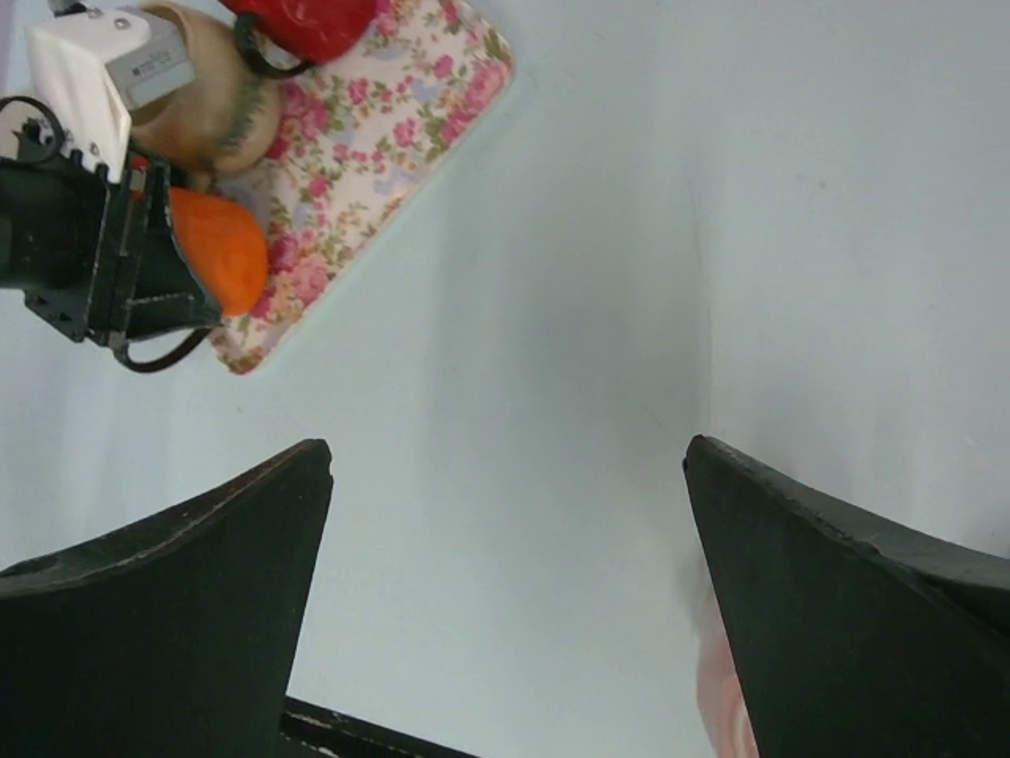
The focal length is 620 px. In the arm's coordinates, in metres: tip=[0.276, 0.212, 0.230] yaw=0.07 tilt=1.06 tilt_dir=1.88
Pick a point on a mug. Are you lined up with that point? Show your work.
Mug: at (317, 30)
Spot straight below the gripper: (660, 454)
Error right in the picture ≈ -0.205 m
Error up in the picture ≈ 0.279 m
Picture right, in the arm's axes = (cos(yaw), sin(yaw)) = (cos(0.07), sin(0.07)) = (0.998, 0.070)
Picture up, in the arm's axes = (-sin(yaw), cos(yaw)) = (-0.070, 0.998)
Move = error right × picture right + error up × picture up = -0.205 × (0.998, 0.070) + 0.279 × (-0.070, 0.998) = (-0.224, 0.264) m
Goal = tip + move = (0.276, 0.212) + (-0.224, 0.264) = (0.052, 0.476) m
Distance to move = √((-0.224)² + 0.264²) = 0.346 m
Lined up (within 0.02 m)? 0.346 ≥ 0.02, so no
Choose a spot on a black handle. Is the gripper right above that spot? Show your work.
Black handle: at (243, 32)
Spot straight below the gripper: (660, 454)
Error right in the picture ≈ -0.228 m
Error up in the picture ≈ 0.260 m
Picture right, in the arm's axes = (cos(yaw), sin(yaw)) = (cos(0.07), sin(0.07)) = (0.998, 0.070)
Picture up, in the arm's axes = (-sin(yaw), cos(yaw)) = (-0.070, 0.998)
Move = error right × picture right + error up × picture up = -0.228 × (0.998, 0.070) + 0.260 × (-0.070, 0.998) = (-0.246, 0.244) m
Goal = tip + move = (0.276, 0.212) + (-0.246, 0.244) = (0.030, 0.456) m
Distance to move = √((-0.246)² + 0.244²) = 0.346 m
Lined up (within 0.02 m)? 0.346 ≥ 0.02, so no
